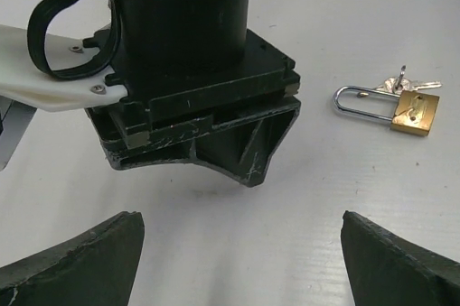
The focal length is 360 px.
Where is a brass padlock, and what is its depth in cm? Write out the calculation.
Pixel: (415, 113)
Edge pixels: (335, 95), (434, 117)
Size in pixels = √((434 - 335)² + (117 - 95)²) = 101 px
Real size ≈ 7.4 cm
Depth = focal length × real size / size in pixels = 360 × 7.4 / 101 = 26.4 cm
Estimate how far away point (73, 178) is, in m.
0.330
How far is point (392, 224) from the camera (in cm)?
23.7
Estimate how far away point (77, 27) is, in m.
0.417
